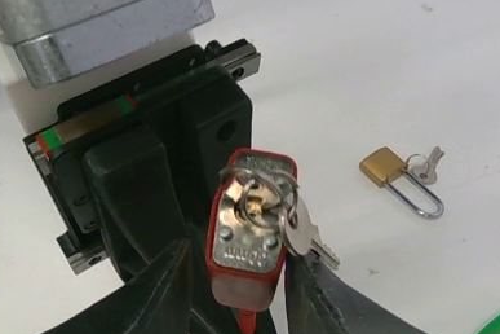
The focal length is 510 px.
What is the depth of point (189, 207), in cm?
17.5
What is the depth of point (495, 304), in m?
0.337
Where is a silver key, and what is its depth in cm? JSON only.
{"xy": [302, 238], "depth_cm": 12.9}
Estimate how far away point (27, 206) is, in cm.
42.1
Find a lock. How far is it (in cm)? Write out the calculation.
Position in the image: (244, 242)
Endpoints: (235, 308), (262, 151)
Apparent size = √((262 - 235)² + (308 - 151)²) = 159 px
Actual size ≈ 4.1 cm
Distance = focal length · actual size / apparent size = 510 · 4.1 / 159 = 13.2 cm
